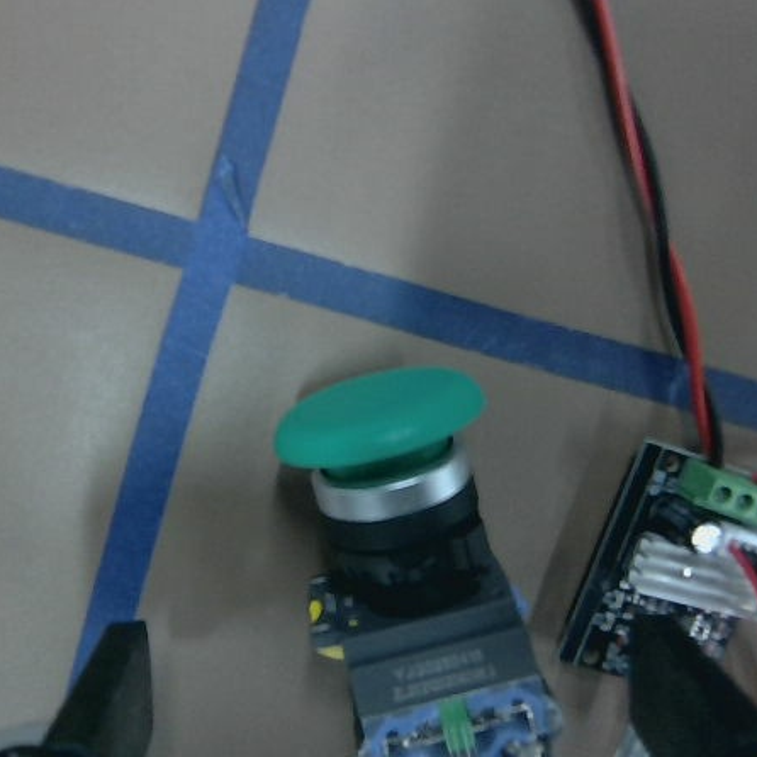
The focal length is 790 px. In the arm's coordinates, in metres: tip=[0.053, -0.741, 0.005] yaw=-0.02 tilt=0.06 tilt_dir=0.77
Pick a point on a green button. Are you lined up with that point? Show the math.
Green button: pixel (382, 416)
Spot straight below the gripper: (383, 634)
Gap right in the image ≈ -0.002 m
Gap up in the image ≈ 0.049 m
Image right, in the arm's axes = (cos(yaw), sin(yaw)) = (cos(-0.02), sin(-0.02)) = (1.000, -0.020)
Image up, in the arm's axes = (-sin(yaw), cos(yaw)) = (0.020, 1.000)
Move = gap right * image right + gap up * image up = -0.002 * (1.000, -0.020) + 0.049 * (0.020, 1.000) = (-0.001, 0.049) m
New position = tip + move = (0.053, -0.741) + (-0.001, 0.049) = (0.052, -0.692) m
Length of the move = sqrt((-0.001)^2 + 0.049^2) = 0.049 m
Lined up (within 0.02 m)? 0.049 >= 0.02, so no
